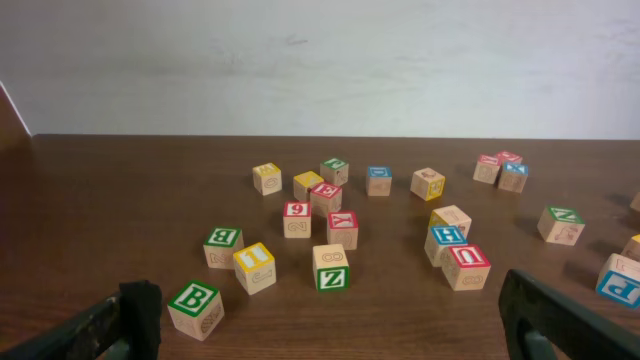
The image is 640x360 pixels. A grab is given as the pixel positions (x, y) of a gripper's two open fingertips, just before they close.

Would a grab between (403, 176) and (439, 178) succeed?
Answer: No

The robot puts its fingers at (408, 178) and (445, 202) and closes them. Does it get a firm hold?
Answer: Yes

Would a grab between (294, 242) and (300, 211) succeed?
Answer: Yes

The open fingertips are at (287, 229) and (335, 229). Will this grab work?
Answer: No

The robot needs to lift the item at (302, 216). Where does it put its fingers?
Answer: [[276, 225], [319, 225]]

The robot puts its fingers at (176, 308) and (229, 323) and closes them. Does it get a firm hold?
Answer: Yes

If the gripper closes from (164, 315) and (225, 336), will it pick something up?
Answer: Yes

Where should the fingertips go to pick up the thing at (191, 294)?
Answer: [[175, 307], [225, 328]]

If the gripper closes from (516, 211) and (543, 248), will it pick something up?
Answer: No

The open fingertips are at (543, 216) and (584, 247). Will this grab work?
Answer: Yes

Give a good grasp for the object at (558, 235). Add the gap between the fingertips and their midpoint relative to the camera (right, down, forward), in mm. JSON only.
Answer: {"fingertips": [[532, 226], [582, 235]], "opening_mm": 52, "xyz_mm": [276, 58, 375]}

